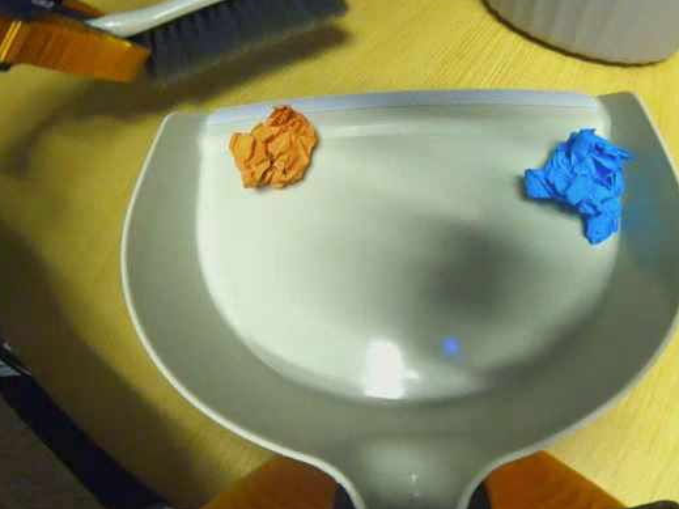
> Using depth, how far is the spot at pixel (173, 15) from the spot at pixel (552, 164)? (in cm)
Estimated: 21.6 centimeters.
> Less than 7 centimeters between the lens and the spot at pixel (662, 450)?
No.
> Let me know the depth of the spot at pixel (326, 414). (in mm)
The depth is 135 millimeters.
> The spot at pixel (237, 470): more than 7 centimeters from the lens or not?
Yes.
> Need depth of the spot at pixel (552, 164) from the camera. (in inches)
Roughly 5.8 inches from the viewpoint.
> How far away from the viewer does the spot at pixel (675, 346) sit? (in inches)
Roughly 5.6 inches from the viewpoint.
